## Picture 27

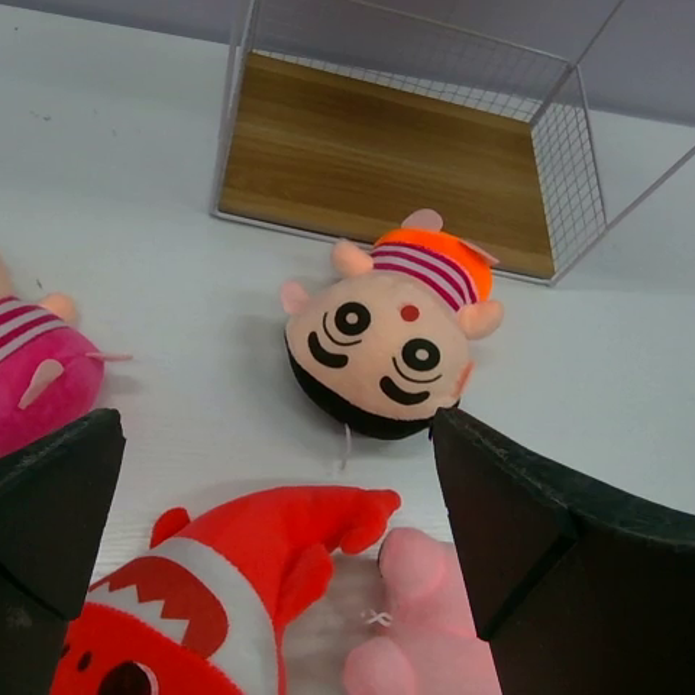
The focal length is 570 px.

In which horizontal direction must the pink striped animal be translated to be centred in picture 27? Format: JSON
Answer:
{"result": "right"}
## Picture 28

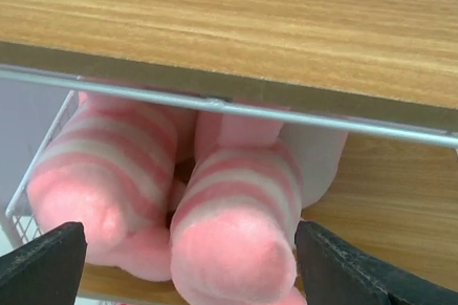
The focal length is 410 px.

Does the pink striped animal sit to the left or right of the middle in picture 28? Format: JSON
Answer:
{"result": "left"}
